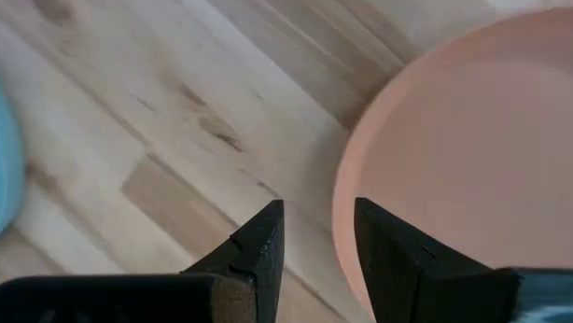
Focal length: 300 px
If you measured from the camera, would the point at 514,86 or the point at 527,271 be closer? -> the point at 527,271
Could you estimate how far the point at 216,65 is from the camera, in centimetres? -> 17.6 cm
How far does the camera sit from the point at 36,49, in centimetres? -> 19.7 cm
Let me know whether the point at 286,78 is farther from the camera than 10 cm. -> yes
The point at 84,214 or the point at 347,193, which one's closer? -> the point at 347,193
How distant is the point at 216,65 from the point at 347,193, in centimetres? -> 10.6 cm
Tell me the distance between the point at 36,49 and the point at 286,78. Answer in centimetres. -> 16.6 cm
